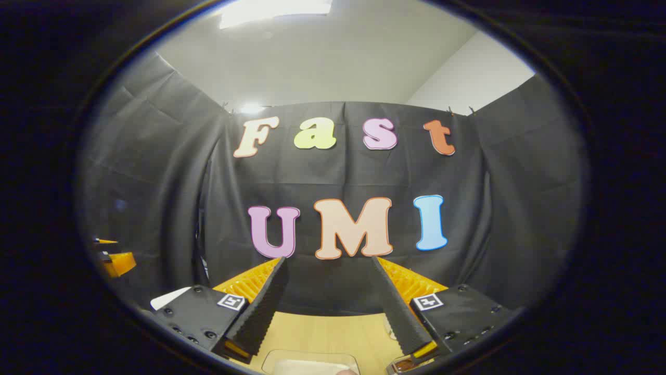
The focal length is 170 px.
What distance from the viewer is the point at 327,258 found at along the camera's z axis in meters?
0.78

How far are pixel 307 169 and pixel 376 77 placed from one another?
1.76m

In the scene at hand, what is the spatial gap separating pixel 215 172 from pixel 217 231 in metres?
0.36

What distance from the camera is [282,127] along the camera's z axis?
3.044ft

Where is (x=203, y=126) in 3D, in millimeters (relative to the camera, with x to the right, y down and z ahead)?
(-772, -436, 686)

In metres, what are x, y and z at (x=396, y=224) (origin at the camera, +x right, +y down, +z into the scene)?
(0.318, 0.192, 0.796)

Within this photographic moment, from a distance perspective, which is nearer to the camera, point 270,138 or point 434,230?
point 434,230

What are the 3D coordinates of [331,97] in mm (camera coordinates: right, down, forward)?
(-40, -1507, 2022)

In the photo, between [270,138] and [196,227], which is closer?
[196,227]

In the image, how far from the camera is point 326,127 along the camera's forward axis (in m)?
0.92

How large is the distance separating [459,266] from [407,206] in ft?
1.80

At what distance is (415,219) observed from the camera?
2.593 feet

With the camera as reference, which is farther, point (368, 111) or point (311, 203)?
point (368, 111)

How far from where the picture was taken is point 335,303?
722 mm

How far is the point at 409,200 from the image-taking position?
2.675ft

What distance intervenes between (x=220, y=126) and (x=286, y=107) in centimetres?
47.7

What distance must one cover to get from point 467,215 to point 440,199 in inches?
8.39

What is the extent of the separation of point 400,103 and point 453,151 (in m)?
1.74

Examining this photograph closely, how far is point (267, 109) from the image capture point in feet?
3.21

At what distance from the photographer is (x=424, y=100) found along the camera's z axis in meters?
1.55

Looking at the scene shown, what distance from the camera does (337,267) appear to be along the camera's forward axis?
766mm
